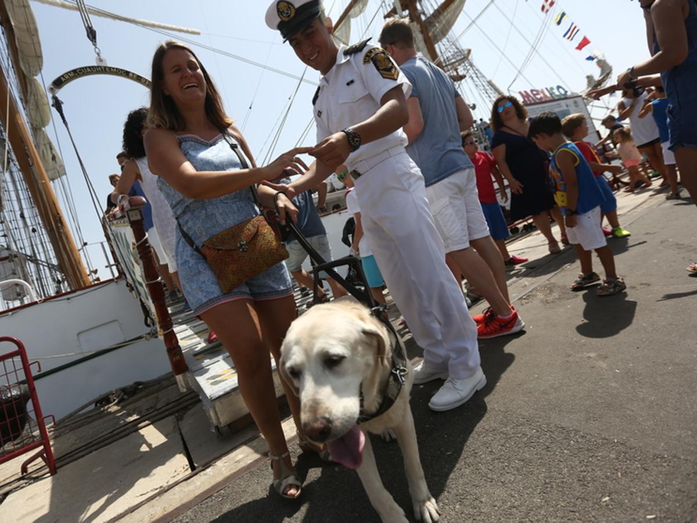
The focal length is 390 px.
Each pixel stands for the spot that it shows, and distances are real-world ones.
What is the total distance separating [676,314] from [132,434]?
13.8 ft

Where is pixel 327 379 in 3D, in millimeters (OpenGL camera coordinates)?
(-73, -407, -1354)

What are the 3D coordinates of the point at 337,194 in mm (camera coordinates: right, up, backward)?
(-454, 2707, -15839)

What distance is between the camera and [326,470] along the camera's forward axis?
1.97 meters

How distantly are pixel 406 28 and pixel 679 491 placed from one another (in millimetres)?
3148

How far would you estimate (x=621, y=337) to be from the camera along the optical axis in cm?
247

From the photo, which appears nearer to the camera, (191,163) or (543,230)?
(191,163)

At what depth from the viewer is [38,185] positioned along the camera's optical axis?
27.8 ft

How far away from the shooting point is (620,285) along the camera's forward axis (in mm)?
3196

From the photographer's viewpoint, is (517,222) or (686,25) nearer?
(686,25)

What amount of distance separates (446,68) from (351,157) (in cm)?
2940

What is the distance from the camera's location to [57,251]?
8372mm

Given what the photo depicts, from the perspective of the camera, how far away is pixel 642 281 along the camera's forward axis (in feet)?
10.9

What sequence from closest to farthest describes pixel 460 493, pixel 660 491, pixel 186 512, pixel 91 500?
pixel 660 491
pixel 460 493
pixel 186 512
pixel 91 500

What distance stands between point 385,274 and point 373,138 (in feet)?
2.90

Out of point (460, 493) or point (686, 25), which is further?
point (686, 25)

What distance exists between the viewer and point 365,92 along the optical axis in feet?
7.16

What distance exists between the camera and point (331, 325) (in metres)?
1.41

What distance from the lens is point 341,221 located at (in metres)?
9.38

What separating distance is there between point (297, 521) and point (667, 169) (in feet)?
23.7

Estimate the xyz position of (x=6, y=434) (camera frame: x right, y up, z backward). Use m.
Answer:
(-3.65, -1.84, -4.03)

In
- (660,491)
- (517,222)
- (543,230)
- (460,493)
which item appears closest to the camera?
(660,491)

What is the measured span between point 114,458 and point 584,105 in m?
23.5
